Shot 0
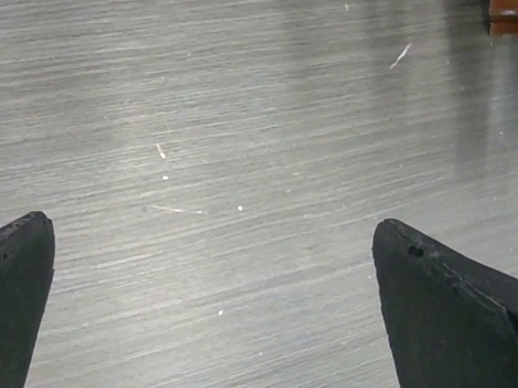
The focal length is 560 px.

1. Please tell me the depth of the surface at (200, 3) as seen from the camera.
~0.339 m
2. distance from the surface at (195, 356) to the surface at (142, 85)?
~0.187 m
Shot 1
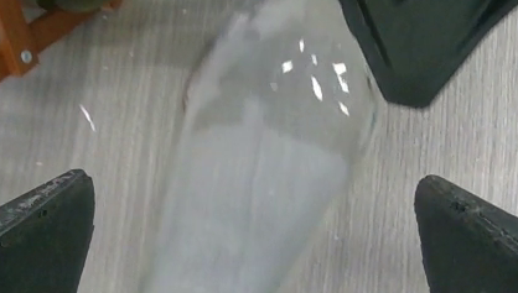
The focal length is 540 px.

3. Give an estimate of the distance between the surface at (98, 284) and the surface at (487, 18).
~0.362 m
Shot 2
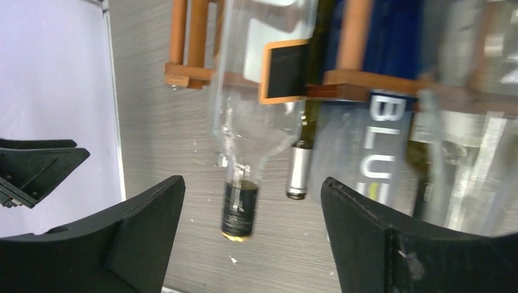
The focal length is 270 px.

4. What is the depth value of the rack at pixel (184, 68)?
~0.227 m
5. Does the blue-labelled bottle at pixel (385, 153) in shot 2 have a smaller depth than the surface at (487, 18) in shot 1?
no
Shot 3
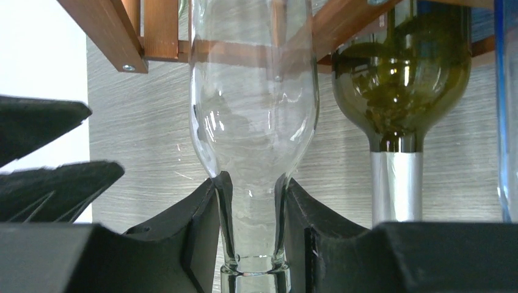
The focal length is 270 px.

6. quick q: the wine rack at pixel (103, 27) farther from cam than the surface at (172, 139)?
no
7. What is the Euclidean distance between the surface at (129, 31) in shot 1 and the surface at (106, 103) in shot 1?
~0.061 m
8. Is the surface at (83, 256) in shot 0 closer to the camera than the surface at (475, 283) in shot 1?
no
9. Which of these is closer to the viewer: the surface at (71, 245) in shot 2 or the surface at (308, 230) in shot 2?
the surface at (71, 245) in shot 2
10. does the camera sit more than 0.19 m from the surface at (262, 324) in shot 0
yes
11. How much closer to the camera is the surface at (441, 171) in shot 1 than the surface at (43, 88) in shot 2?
0.235 m
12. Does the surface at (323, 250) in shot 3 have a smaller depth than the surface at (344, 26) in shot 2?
yes
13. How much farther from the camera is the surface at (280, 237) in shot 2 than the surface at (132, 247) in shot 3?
0.418 m
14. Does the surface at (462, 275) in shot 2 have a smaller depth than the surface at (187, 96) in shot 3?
yes
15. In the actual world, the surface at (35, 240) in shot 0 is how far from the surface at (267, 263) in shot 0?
~0.271 m
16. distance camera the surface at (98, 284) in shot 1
~0.406 m
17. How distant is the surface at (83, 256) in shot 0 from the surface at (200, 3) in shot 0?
~0.175 m
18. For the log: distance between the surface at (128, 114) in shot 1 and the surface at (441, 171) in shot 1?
~0.234 m
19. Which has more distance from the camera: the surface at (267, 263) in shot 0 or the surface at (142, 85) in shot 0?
the surface at (267, 263) in shot 0
